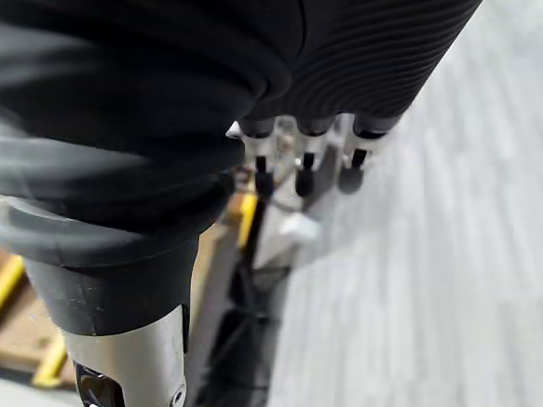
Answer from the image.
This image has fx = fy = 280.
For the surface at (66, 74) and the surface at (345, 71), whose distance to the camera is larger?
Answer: the surface at (345, 71)
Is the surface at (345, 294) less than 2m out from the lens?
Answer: yes
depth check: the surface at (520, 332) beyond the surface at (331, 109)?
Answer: yes
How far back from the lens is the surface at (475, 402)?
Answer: around 0.554m
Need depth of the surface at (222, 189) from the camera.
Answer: around 0.067m
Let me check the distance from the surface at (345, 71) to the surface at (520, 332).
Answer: around 0.726m
